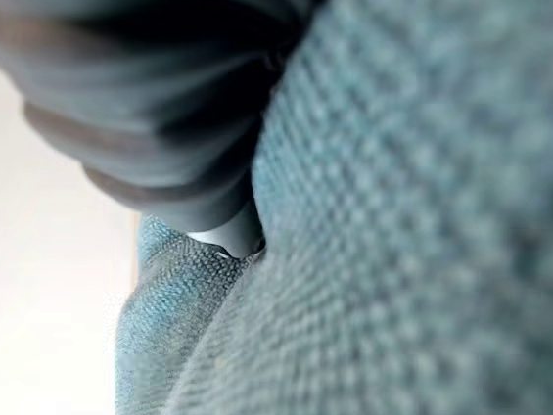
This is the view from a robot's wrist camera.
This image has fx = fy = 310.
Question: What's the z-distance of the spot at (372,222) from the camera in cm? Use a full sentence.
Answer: The spot at (372,222) has a depth from the camera of 5.0cm.

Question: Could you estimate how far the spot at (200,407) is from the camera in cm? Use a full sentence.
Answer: The estimated depth of the spot at (200,407) from the camera is 7.9cm.

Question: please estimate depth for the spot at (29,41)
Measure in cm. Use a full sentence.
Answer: From the viewpoint of this photo, the spot at (29,41) is 4.6cm away.

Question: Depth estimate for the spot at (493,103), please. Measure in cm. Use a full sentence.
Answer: From the lens, the spot at (493,103) is about 4.2cm away.

